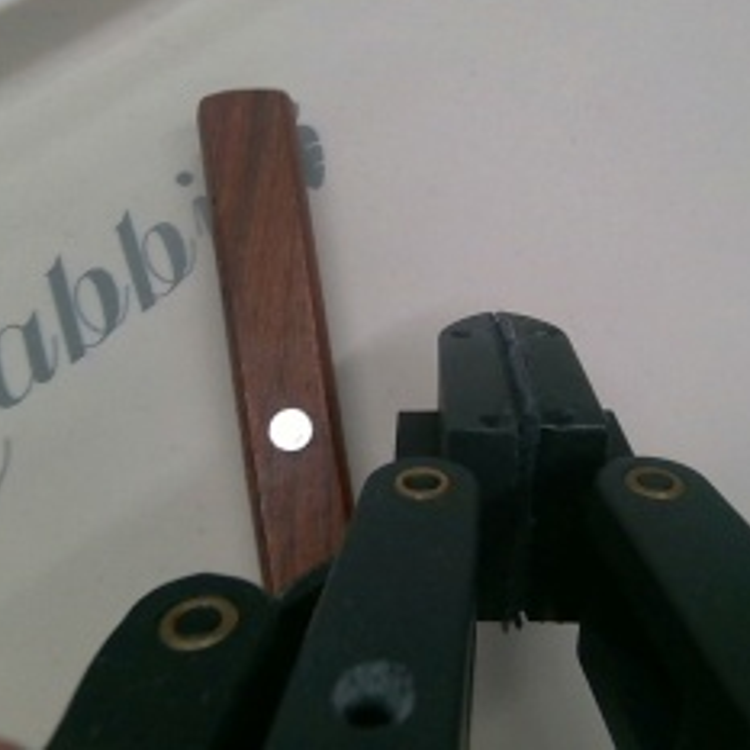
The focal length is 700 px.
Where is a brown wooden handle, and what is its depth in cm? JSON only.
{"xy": [246, 117], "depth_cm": 12.0}
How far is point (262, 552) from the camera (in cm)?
9.3
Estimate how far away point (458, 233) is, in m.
0.126
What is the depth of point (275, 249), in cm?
11.1
